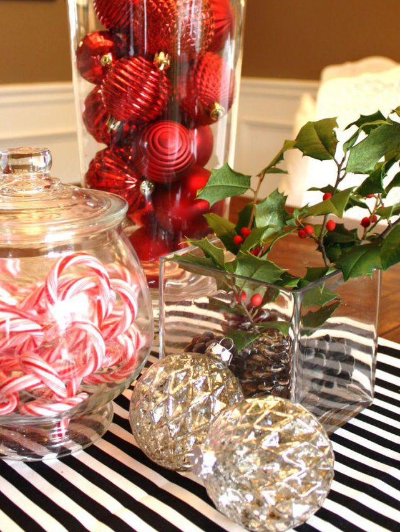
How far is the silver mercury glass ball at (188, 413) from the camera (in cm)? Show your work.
Edges: (225, 349), (144, 454)
Real size ≈ 10.0 cm
Size in pixels = √((225 − 144)² + (454 − 349)²) = 133 px
Focal length ≈ 690 px
Depth = focal length × real size ÷ size in pixels = 690 × 10.0 ÷ 133 = 51.9 cm
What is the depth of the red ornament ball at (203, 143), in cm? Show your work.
Edges: (200, 126), (205, 165)
Real size ≈ 4.8 cm
Size in pixels = √((205 − 200)² + (165 − 126)²) = 39 px
Depth = focal length × real size ÷ size in pixels = 690 × 4.8 ÷ 39 = 84.9 cm
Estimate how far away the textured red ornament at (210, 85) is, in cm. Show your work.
Edges: (207, 52), (207, 125)
Real size ≈ 9.0 cm
Size in pixels = 125 − 52 = 73 px
Depth = focal length × real size ÷ size in pixels = 690 × 9.0 ÷ 73 = 85.1 cm
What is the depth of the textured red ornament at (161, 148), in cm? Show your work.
Edges: (164, 121), (164, 184)
Real size ≈ 7.5 cm
Size in pixels = 184 − 121 = 63 px
Depth = focal length × real size ÷ size in pixels = 690 × 7.5 ÷ 63 = 82.1 cm
